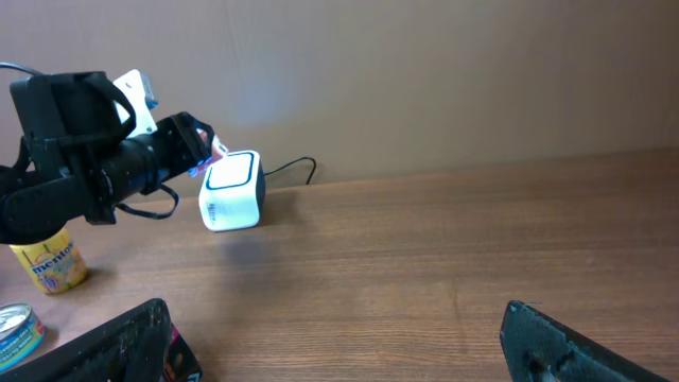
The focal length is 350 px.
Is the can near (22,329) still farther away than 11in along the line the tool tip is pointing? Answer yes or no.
no
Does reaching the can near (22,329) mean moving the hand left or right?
left
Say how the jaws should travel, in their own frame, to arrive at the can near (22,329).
left: 12.8in, down: 8.2in and forward: 7.4in
